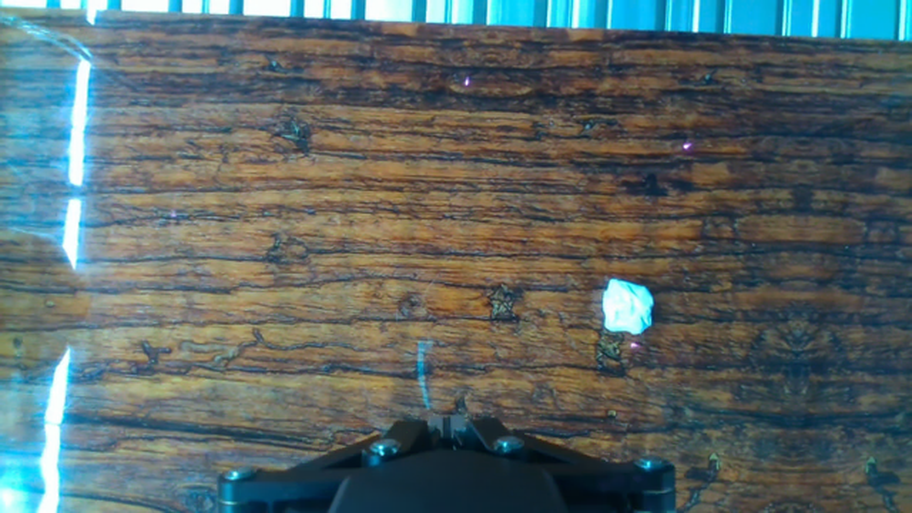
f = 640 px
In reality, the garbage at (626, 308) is 0.034m wide.
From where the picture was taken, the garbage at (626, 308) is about 0.427m away.
